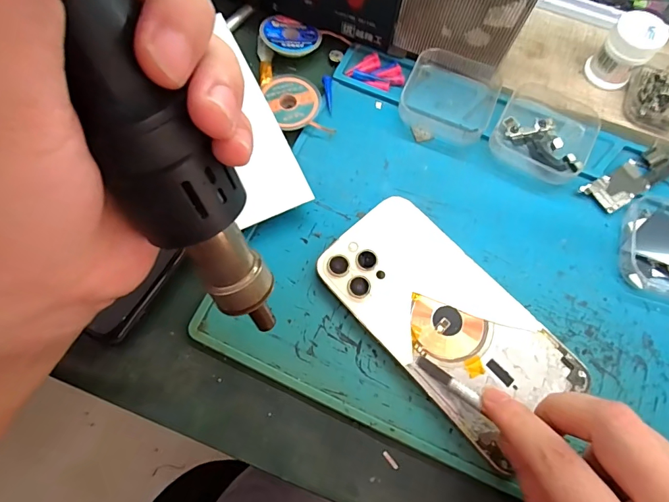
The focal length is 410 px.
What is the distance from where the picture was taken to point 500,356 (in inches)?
9.23

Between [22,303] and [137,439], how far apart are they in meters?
0.89

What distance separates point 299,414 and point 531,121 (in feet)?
0.82

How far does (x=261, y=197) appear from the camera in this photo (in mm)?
248

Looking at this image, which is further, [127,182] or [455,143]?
[455,143]

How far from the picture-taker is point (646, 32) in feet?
0.93

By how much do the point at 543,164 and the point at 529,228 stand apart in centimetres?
4.7

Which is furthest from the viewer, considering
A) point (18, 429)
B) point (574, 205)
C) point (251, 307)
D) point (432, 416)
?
point (18, 429)

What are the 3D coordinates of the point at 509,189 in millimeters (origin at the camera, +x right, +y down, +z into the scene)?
(120, -42, 281)

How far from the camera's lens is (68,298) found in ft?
0.43

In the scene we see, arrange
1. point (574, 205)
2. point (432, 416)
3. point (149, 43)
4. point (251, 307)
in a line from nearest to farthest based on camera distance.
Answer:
1. point (149, 43)
2. point (251, 307)
3. point (432, 416)
4. point (574, 205)

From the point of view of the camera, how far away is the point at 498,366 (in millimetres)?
232

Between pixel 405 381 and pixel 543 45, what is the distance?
0.29m

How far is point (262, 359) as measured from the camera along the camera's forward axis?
237 mm

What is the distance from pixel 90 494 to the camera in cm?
84.0

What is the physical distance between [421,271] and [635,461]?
5.16 inches

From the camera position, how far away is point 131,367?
0.23 m

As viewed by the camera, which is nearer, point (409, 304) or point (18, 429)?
point (409, 304)

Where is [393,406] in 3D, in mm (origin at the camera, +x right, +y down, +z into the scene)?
(33, 88, 231)

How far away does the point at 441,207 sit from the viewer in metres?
0.28

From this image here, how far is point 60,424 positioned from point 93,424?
0.202ft

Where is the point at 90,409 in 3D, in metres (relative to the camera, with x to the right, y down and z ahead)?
(-0.539, 0.350, 0.903)

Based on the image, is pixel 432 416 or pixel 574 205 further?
pixel 574 205
